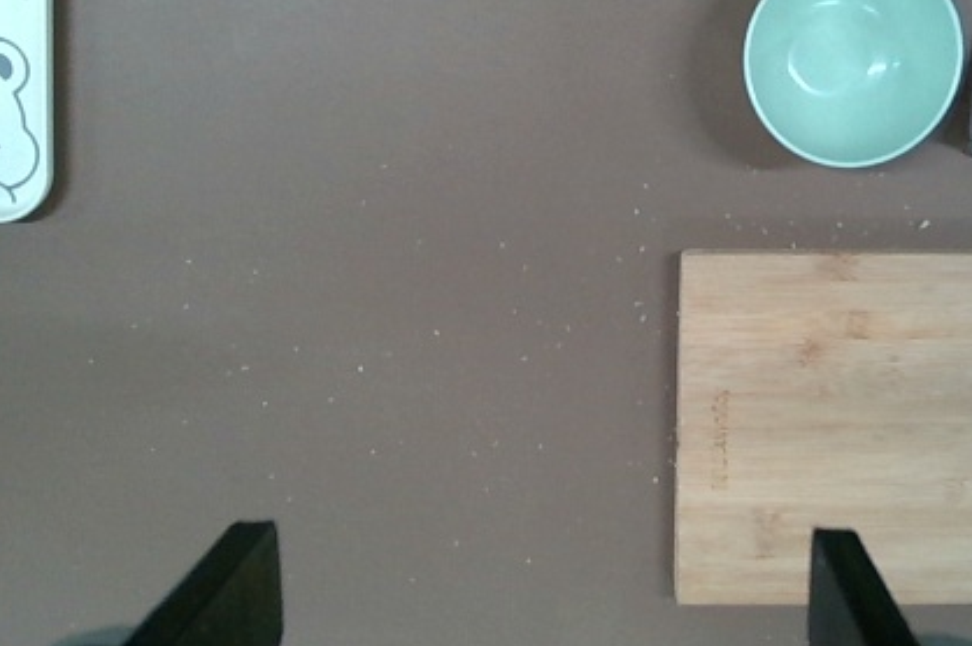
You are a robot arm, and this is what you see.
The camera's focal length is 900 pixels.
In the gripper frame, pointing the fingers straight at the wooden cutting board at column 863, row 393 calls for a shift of 17 cm right and 9 cm down.
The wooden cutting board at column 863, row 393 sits 43 cm from the gripper's fingertips.
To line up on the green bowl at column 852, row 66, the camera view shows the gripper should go up.
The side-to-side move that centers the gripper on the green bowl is 15 cm right.
